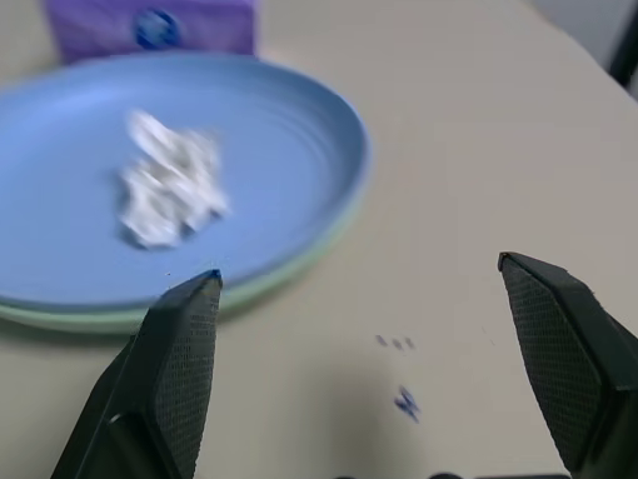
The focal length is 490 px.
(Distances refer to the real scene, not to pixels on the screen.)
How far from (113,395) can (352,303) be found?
128 mm

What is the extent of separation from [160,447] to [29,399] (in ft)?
0.301

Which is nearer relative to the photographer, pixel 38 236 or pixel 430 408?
pixel 430 408

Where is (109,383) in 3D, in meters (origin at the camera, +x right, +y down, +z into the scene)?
(-0.037, 0.025, 0.085)

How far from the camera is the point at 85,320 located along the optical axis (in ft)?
0.526

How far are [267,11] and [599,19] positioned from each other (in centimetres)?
101.9

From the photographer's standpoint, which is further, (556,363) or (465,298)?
(465,298)

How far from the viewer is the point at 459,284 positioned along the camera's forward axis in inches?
8.42

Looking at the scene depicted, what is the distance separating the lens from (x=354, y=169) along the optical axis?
0.238m

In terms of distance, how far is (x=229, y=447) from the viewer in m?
0.146

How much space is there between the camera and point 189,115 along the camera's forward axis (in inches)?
10.82

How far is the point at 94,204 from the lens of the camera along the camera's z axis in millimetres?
225

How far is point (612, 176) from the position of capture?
29.7cm

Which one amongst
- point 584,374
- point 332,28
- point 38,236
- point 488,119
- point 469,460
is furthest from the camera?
point 332,28

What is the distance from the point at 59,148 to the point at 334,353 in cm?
17.6

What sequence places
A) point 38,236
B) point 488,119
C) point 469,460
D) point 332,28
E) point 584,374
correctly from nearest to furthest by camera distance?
point 584,374 → point 469,460 → point 38,236 → point 488,119 → point 332,28

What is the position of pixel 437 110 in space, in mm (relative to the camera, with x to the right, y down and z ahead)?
(80, -87, 333)

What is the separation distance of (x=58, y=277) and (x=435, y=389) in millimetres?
149

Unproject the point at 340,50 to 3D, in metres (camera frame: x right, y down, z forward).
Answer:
(0.017, -0.148, 0.389)

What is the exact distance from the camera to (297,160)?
0.833ft

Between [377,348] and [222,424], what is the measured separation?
0.206ft

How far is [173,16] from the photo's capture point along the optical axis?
281mm

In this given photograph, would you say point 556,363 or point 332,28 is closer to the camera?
point 556,363
